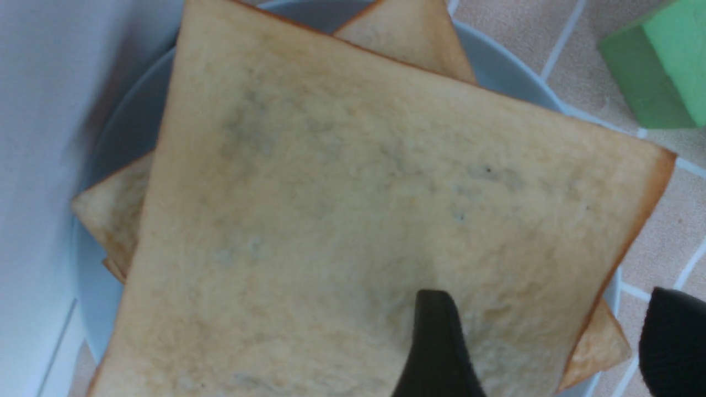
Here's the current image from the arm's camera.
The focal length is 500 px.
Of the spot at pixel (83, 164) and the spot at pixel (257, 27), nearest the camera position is the spot at pixel (257, 27).
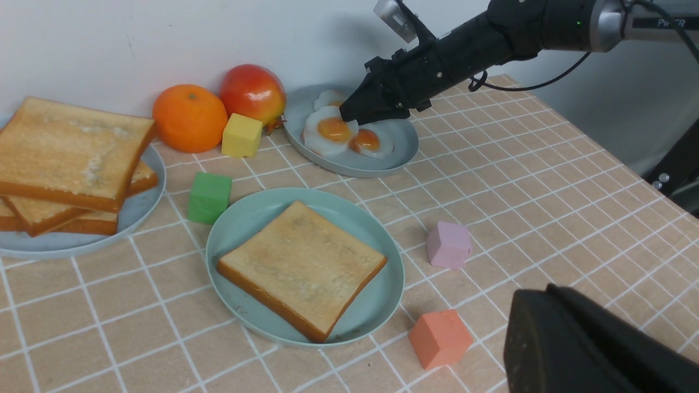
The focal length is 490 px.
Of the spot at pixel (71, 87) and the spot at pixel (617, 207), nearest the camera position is the spot at pixel (71, 87).
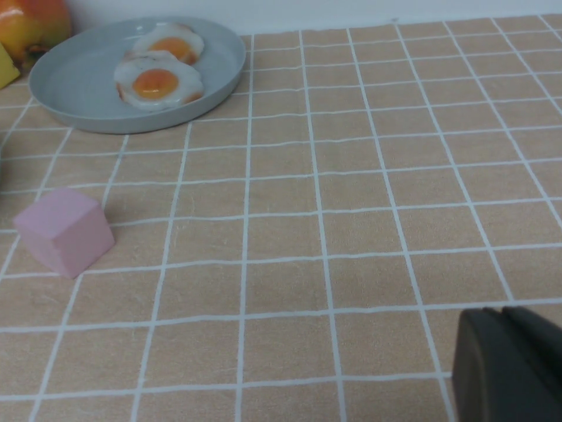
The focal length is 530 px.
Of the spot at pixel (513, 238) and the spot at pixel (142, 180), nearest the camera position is the spot at pixel (513, 238).
